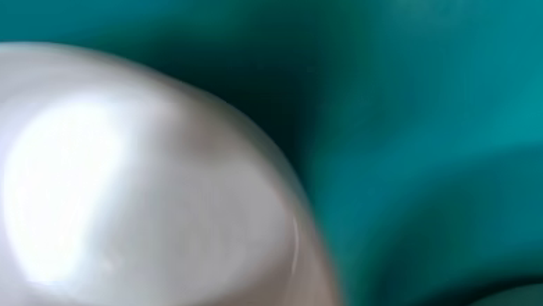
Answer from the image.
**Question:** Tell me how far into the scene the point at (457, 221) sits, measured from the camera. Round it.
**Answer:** Close to 0.13 m.

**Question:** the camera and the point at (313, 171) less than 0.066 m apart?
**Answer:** no

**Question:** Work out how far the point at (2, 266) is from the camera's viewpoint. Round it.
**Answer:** 0.13 m from the camera.

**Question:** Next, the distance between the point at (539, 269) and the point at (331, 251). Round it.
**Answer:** Approximately 0.07 m.

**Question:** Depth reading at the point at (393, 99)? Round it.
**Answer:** Estimated at 0.13 m.

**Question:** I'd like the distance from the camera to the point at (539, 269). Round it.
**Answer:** Estimated at 0.14 m.

